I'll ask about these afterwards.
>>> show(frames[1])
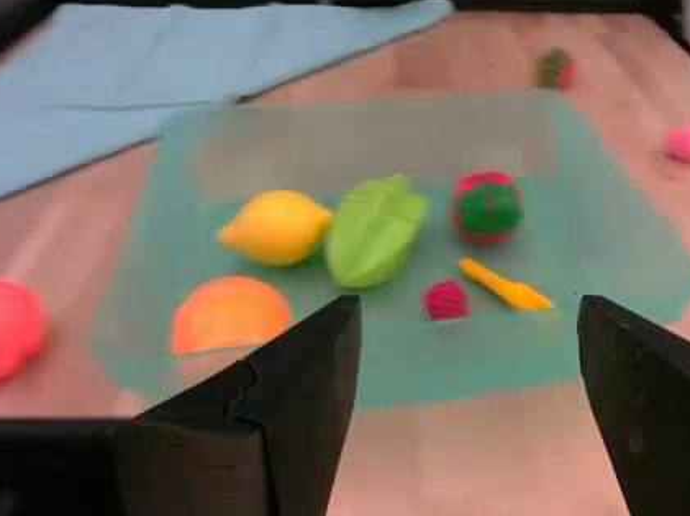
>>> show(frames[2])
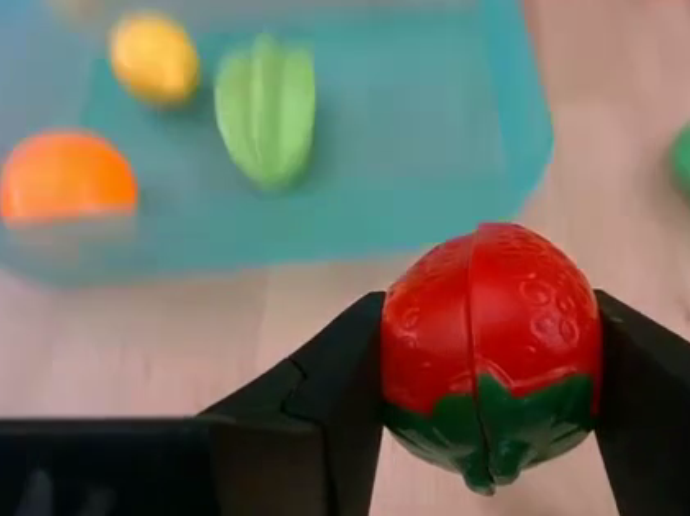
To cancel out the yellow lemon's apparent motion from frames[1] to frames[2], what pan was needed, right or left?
Left.
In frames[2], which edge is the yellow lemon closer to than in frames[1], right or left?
Left.
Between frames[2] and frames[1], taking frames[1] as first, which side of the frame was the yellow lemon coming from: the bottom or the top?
The bottom.
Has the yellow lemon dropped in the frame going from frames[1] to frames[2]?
No.
